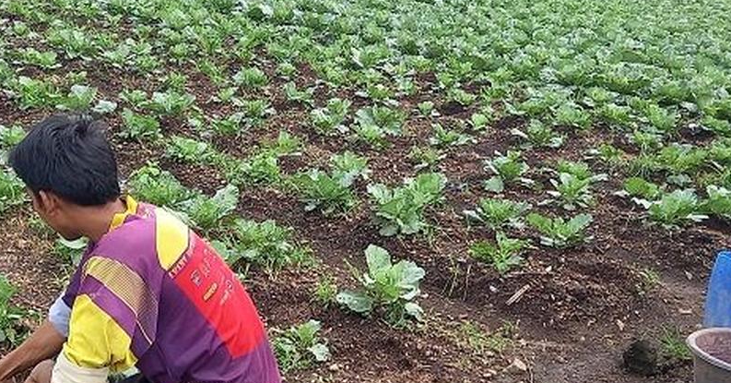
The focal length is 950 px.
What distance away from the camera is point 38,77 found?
332 inches

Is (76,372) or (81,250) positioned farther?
(81,250)

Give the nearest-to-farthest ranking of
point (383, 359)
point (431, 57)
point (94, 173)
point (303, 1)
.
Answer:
point (94, 173) < point (383, 359) < point (431, 57) < point (303, 1)

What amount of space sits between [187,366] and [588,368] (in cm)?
232

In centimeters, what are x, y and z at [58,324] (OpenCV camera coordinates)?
(-104, 45, 319)

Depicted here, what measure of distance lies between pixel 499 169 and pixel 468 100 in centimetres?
234

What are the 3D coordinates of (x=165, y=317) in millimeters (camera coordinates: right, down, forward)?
(-607, 381, 2861)

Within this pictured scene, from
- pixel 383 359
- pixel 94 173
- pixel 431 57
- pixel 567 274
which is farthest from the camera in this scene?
pixel 431 57

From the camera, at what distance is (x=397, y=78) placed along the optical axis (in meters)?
9.78

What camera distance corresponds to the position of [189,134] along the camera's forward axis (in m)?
7.36

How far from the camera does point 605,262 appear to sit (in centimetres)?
555

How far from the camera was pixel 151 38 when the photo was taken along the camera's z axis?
10486 millimetres

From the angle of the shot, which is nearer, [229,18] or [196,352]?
[196,352]

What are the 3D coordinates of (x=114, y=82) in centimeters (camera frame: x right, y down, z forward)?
(-229, -99, 865)

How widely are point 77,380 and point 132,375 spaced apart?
0.50 meters

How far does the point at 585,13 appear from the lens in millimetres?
17315

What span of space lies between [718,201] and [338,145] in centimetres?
287

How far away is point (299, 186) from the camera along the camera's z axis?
6174 millimetres

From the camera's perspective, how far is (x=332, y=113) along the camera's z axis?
8072mm

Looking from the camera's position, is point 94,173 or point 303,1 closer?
point 94,173

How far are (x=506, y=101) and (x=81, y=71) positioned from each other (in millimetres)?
4002

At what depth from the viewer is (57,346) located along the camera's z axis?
10.7 ft

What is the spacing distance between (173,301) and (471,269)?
2762 millimetres
